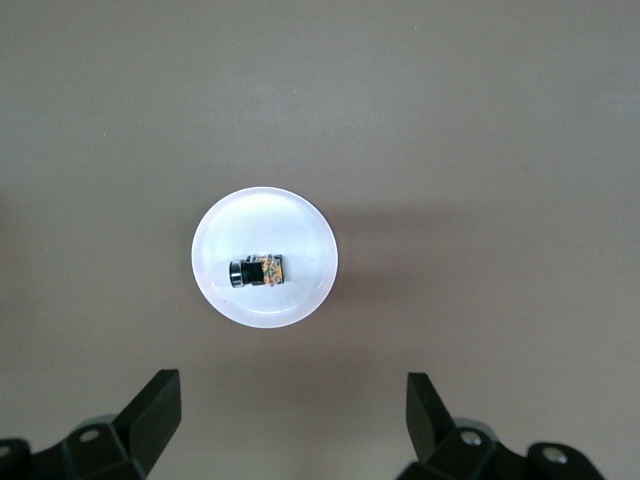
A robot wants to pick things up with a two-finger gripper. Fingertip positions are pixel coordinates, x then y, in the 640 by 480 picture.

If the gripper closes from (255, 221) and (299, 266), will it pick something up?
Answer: No

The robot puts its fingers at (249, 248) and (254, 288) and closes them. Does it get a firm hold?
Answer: Yes

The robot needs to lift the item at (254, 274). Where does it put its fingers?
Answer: [[256, 247], [260, 287]]

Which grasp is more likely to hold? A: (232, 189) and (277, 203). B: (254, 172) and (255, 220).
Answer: B

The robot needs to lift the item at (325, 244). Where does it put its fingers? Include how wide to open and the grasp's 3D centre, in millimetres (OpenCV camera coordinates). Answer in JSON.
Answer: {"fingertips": [[195, 219], [224, 235]], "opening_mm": 41, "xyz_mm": [-143, -18, 493]}

